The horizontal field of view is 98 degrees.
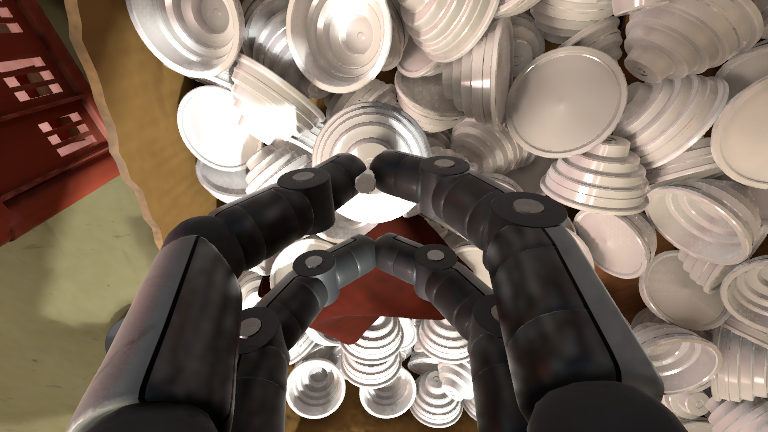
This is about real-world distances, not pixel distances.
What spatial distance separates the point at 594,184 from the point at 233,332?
25.1 cm

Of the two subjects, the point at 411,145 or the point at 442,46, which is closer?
the point at 411,145

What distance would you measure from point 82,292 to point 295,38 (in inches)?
43.59

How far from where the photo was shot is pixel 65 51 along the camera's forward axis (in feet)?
1.004

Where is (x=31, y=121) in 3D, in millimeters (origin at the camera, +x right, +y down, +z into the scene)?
(-288, -77, 274)

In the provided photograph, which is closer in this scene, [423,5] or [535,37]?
[423,5]

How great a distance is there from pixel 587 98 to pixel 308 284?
222mm

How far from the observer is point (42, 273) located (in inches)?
35.48

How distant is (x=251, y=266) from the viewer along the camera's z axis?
8.7cm

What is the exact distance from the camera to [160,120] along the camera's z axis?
271 millimetres

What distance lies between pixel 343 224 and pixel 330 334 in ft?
0.370

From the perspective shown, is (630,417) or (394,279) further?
(394,279)

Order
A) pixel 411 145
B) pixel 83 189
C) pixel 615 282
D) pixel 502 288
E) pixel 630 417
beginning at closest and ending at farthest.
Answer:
pixel 630 417, pixel 502 288, pixel 411 145, pixel 83 189, pixel 615 282

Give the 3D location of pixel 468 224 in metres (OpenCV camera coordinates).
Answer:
(0.023, 0.002, 0.090)

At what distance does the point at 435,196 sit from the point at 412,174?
0.013 m

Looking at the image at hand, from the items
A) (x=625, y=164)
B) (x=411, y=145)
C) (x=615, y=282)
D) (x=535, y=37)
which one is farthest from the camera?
(x=615, y=282)

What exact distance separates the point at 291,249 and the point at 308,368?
0.733ft

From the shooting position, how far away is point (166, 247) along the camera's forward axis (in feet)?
0.236

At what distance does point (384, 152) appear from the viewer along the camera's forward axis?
0.395 ft

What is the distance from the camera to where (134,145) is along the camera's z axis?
0.808 feet

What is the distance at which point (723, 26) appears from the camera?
0.190m

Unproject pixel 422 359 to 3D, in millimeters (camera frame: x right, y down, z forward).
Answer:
(51, 191, 447)

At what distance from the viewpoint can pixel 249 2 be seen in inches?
9.25
